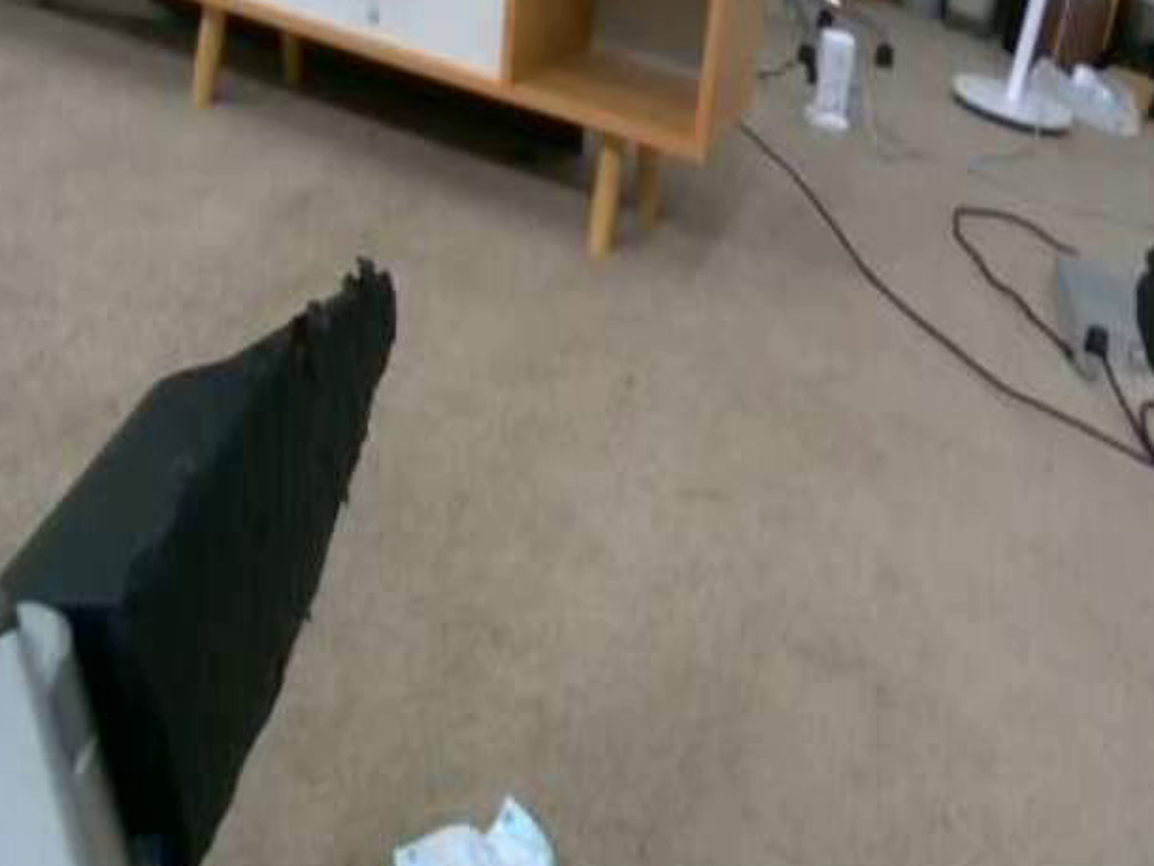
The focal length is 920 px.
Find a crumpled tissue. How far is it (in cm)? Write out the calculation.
Position in the image: (478, 859)
Edges: (394, 851), (553, 849)
Size in the image = sqrt((553 - 394)^2 + (851 - 849)^2) = 159 px
Actual size ≈ 9.6 cm
Depth = focal length * actual size / size in the image = 920 * 9.6 / 159 = 55.5 cm
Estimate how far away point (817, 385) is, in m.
1.135
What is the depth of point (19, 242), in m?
1.055
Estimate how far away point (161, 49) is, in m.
1.640
